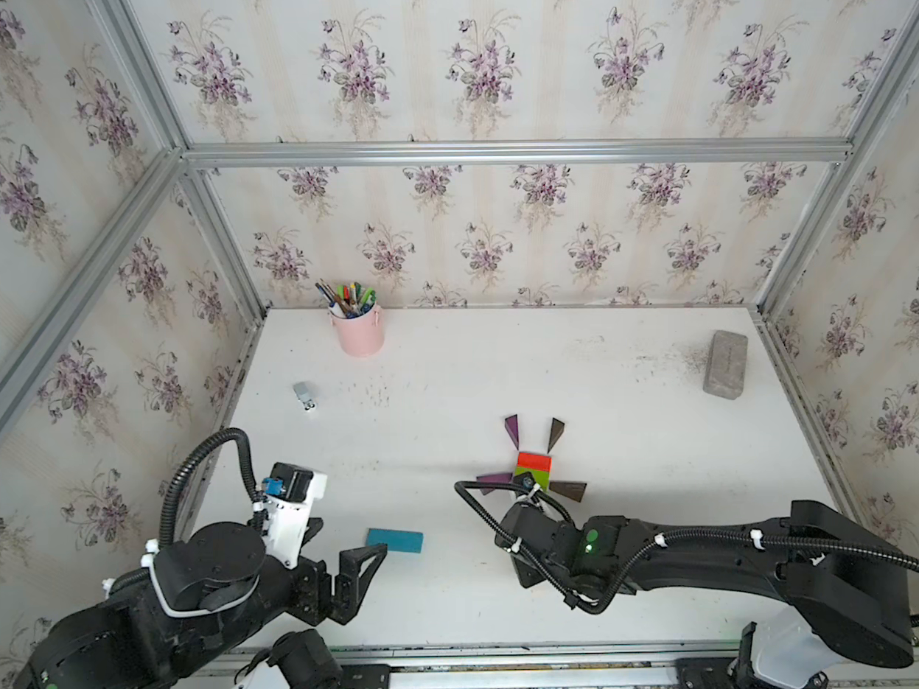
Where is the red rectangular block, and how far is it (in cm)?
(526, 460), 96.1 cm
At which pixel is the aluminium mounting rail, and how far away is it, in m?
(449, 687), 0.757 m
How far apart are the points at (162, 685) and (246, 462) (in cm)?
16.8
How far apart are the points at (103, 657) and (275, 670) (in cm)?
29.4
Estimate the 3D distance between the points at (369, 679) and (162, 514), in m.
0.498
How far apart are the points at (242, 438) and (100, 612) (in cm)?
15.7
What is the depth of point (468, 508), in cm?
63.5
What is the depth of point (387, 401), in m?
1.065
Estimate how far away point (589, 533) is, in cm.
62.0
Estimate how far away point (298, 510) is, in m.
0.504
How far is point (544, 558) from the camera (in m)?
0.631
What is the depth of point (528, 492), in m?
0.741
